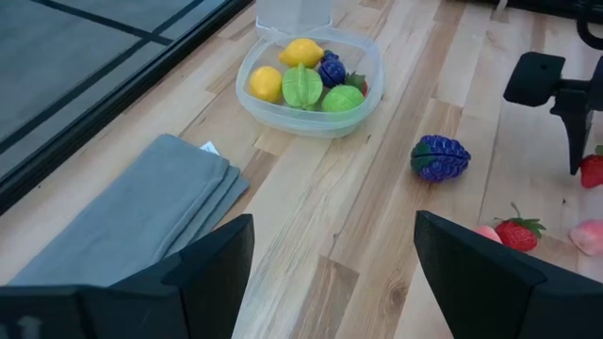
Prompt: how far to the red strawberry at column 518, row 230 from gripper tips in each direction
Response: right 182 mm / down 85 mm / forward 141 mm

Prompt: offset fingertips→the small pink fruit at column 587, row 234, gripper frame, all three axes
Response: right 247 mm / down 91 mm / forward 144 mm

